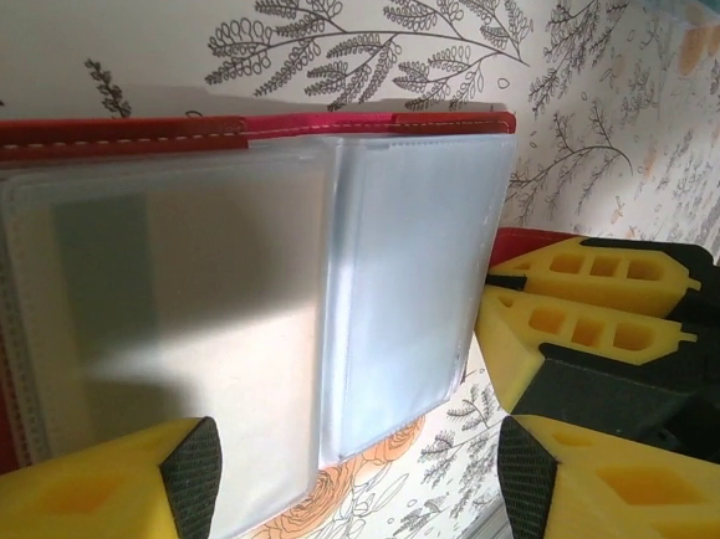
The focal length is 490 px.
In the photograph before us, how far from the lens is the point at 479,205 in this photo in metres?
0.144

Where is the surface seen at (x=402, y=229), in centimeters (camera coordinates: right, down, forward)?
(1.1, -1.0, 12.3)

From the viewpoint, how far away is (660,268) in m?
0.155

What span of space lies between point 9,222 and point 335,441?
0.100m

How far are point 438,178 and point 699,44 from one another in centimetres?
23.8

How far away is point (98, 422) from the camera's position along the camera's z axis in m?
0.084

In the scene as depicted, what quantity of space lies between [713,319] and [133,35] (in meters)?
0.165

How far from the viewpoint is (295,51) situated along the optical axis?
96 mm

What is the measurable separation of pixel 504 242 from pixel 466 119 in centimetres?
5.7

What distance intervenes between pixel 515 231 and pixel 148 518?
0.512 ft

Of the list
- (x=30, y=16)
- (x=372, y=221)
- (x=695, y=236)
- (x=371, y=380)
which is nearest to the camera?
(x=30, y=16)

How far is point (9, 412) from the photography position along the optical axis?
7.5 cm

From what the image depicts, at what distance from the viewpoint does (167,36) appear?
79 mm

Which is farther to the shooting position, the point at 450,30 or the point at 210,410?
the point at 450,30

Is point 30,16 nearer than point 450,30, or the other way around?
point 30,16

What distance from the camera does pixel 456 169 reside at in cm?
13.0

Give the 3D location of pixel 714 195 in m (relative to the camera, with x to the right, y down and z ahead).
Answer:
(0.315, -0.066, 0.432)

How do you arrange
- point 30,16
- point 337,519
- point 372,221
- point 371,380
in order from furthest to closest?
point 337,519, point 371,380, point 372,221, point 30,16

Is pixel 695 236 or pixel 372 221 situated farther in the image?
pixel 695 236

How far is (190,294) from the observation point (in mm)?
88

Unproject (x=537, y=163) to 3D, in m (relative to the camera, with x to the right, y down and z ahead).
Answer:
(0.067, -0.040, 0.182)

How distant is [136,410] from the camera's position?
8.8 centimetres

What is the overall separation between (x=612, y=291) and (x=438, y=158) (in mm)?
77
